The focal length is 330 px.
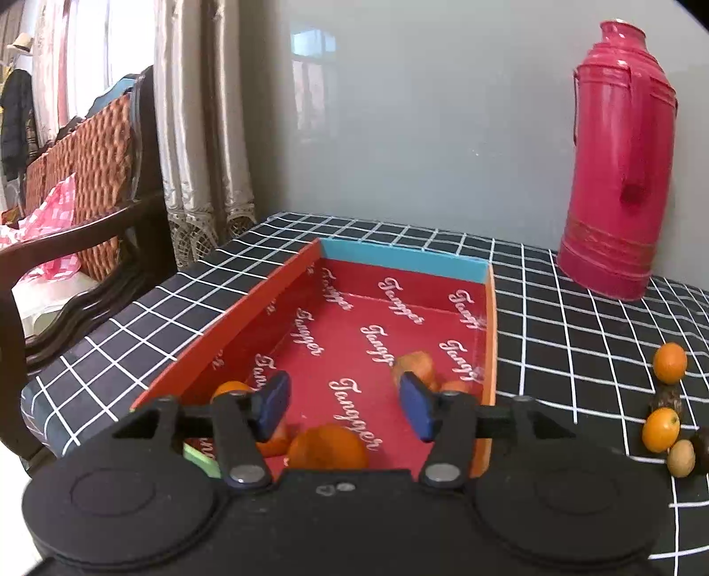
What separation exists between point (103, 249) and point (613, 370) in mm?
944

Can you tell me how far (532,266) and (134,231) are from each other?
0.73 meters

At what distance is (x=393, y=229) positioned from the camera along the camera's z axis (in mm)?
493

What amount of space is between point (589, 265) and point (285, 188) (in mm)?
533

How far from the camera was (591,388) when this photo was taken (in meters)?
0.20

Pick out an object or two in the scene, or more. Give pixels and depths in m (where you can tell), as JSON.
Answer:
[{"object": "red box", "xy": [248, 312], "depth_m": 0.223}, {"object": "wooden chair", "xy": [84, 212], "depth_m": 0.670}, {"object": "tall red thermos", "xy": [621, 177]}]

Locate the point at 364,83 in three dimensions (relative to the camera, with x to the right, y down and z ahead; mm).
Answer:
(26, -354, 452)

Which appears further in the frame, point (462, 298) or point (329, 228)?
point (329, 228)

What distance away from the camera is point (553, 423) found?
0.07 m

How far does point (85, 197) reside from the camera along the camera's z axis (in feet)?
2.16

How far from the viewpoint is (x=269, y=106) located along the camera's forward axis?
0.54 meters

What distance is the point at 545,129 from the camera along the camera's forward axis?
1.210ft

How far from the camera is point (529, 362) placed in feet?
0.77

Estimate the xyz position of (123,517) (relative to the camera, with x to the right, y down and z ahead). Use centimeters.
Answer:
(-4.0, 3.9, 3.9)

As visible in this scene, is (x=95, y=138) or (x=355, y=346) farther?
(x=95, y=138)

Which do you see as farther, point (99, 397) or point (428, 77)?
point (428, 77)

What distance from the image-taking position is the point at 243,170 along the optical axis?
21.93 inches

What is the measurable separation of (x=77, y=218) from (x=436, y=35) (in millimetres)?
990
